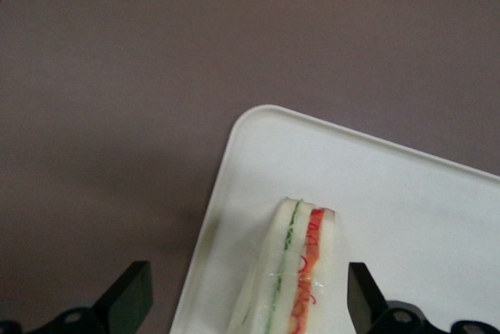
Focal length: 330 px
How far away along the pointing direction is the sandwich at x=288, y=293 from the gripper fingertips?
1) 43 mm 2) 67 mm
2
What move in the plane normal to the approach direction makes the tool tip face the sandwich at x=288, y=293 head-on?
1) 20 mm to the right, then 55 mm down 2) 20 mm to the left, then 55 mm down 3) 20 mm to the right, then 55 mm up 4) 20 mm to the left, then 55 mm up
1
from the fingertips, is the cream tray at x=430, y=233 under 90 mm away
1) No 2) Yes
1
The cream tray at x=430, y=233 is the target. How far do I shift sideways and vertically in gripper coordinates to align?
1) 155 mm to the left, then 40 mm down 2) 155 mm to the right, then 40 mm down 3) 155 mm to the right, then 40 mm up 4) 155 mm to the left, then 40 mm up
2
